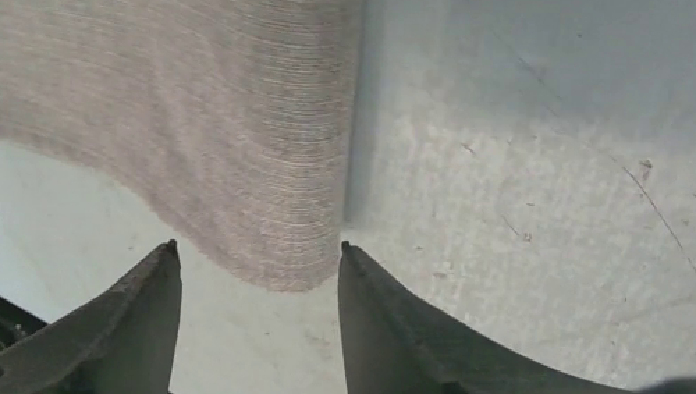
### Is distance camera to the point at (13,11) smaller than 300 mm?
yep

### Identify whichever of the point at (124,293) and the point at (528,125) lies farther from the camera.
the point at (528,125)

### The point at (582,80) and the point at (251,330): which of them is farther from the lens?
the point at (251,330)

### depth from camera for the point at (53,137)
246 mm

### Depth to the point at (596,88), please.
144 mm

